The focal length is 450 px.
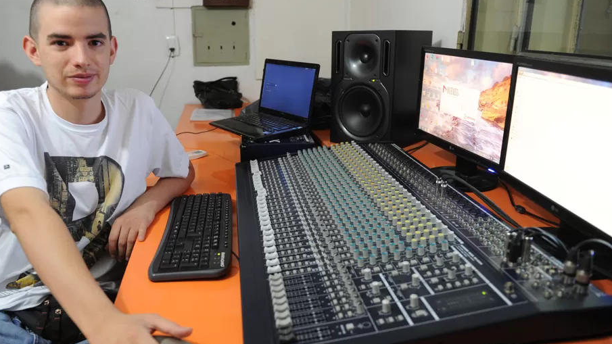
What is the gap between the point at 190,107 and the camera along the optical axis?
2602 mm

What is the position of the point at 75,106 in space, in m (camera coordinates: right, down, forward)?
(-0.59, -0.17, 1.14)

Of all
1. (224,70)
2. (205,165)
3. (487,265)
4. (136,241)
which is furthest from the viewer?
(224,70)

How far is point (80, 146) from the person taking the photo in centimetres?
114

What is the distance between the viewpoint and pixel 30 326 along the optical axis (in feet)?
3.16

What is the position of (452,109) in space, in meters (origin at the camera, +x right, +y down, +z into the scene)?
(0.41, -0.18, 1.28)

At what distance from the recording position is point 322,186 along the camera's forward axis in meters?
1.10

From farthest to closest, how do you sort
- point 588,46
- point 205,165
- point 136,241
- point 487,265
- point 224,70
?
point 224,70 → point 205,165 → point 588,46 → point 136,241 → point 487,265

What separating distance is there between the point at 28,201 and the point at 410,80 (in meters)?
1.21

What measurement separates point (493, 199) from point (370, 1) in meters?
1.53

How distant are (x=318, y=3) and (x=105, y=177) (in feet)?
5.99

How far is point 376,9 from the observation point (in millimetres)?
2281

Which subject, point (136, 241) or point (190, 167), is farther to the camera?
point (190, 167)

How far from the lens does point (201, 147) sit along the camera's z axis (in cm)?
178

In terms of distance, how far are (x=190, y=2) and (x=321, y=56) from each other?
2.63 feet

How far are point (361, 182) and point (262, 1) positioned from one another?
178cm

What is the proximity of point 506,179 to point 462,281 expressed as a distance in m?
0.46

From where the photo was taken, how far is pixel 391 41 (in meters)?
1.52

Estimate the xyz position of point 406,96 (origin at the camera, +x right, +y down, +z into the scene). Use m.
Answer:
(0.35, -0.27, 1.59)

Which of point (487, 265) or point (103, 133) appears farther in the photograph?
point (103, 133)

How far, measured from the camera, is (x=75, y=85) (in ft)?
3.57

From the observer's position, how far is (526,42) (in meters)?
1.46

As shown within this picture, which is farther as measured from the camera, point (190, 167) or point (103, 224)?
point (190, 167)
